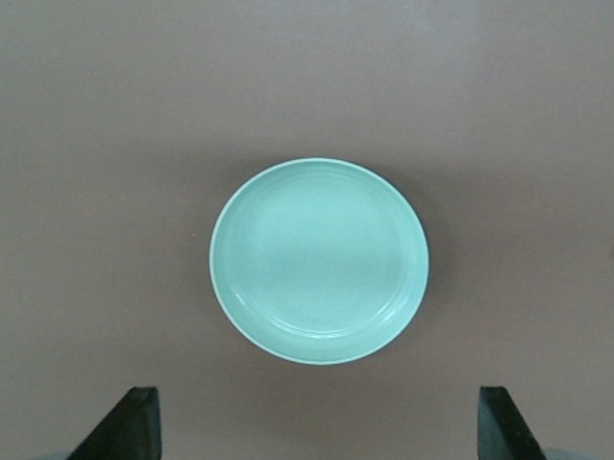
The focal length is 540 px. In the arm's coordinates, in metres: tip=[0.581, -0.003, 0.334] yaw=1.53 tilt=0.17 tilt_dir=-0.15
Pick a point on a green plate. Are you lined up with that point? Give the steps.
Green plate: pixel (318, 261)
Where the gripper would land: (349, 172)
Error right in the image: about -0.030 m
Error up in the image: about -0.087 m
Image right, in the arm's axes = (cos(yaw), sin(yaw)) = (cos(1.53), sin(1.53)) = (0.041, 0.999)
Image up, in the arm's axes = (-sin(yaw), cos(yaw)) = (-0.999, 0.041)
Move = error right * image right + error up * image up = -0.030 * (0.041, 0.999) + (-0.087) * (-0.999, 0.041) = (0.086, -0.034) m
New position = tip + move = (0.581, -0.003) + (0.086, -0.034) = (0.667, -0.037) m
Length of the move = sqrt(0.086^2 + (-0.034)^2) = 0.092 m
Lined up (within 0.02 m)? 0.092 >= 0.02, so no
